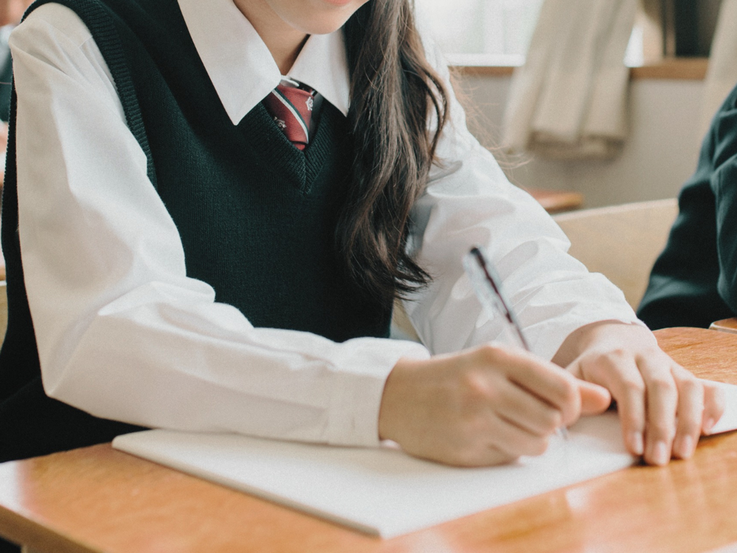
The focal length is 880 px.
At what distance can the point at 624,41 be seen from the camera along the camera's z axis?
2857 mm

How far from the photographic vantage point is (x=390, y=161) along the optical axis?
3.43ft

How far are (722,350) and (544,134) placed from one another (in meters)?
2.23

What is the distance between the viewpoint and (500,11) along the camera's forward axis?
3.58 metres

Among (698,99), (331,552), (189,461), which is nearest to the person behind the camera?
(331,552)

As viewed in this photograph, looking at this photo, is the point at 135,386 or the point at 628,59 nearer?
the point at 135,386

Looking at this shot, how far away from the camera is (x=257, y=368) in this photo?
2.12 ft

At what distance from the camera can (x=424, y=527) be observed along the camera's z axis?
0.49m

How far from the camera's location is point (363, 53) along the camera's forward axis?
42.1 inches

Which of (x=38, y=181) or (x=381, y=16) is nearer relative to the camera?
(x=38, y=181)

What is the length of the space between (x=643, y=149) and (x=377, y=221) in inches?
81.9

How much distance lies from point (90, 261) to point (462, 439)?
34cm

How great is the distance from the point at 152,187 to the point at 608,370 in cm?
42

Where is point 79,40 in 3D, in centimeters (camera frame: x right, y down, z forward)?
(-28, -22, 84)

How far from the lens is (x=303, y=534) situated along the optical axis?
485 mm

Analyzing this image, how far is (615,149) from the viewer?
2982 mm

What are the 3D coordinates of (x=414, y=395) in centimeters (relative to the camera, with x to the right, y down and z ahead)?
(3, 8, 61)

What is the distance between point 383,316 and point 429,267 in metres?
0.09

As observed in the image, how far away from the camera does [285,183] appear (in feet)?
3.32

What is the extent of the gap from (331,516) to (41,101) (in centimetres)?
49

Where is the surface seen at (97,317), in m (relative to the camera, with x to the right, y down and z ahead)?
(-0.21, 0.03, 0.67)

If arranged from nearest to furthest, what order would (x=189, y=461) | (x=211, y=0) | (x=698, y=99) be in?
(x=189, y=461) < (x=211, y=0) < (x=698, y=99)

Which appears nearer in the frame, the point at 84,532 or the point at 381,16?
the point at 84,532
